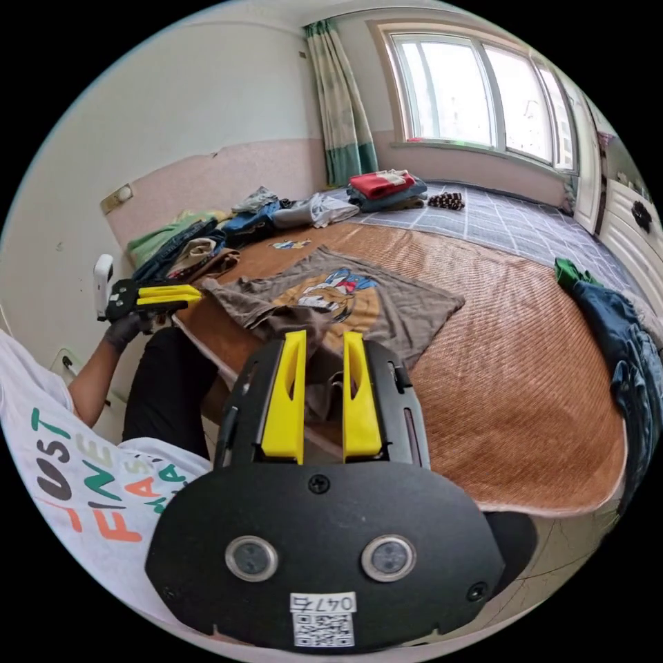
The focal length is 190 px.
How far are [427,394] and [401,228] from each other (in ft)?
2.591

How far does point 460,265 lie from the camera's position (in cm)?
54.3

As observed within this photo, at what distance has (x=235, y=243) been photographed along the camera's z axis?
38.99 inches

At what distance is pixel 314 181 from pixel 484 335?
2664 mm

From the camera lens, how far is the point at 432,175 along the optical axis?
1.717 m

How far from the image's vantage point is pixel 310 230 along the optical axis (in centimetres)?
93.5

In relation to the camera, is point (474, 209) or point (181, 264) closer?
point (181, 264)

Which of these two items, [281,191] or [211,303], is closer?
[211,303]

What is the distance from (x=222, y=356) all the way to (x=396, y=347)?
1.322 ft

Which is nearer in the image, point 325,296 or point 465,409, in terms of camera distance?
point 465,409

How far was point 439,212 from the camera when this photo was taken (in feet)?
3.046

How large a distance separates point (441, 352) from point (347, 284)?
1.001 feet

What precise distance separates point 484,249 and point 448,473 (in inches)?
31.70

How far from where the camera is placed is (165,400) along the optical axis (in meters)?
0.434

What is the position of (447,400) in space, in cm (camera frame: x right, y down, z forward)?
(18.9, 10.2, 28.3)

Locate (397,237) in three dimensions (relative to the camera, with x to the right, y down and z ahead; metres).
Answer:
(0.266, -0.426, 0.730)

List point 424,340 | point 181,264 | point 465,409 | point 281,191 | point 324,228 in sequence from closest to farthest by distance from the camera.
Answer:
point 465,409 → point 424,340 → point 181,264 → point 324,228 → point 281,191

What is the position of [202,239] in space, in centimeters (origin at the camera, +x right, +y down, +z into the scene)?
(-55.3, -41.3, 64.4)

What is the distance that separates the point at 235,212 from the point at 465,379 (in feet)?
4.865

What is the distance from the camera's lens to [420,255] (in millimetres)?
606

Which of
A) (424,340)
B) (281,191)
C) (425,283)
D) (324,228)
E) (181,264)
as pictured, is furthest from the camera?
(281,191)

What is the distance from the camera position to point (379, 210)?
0.999 metres

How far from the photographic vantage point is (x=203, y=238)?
64.6cm
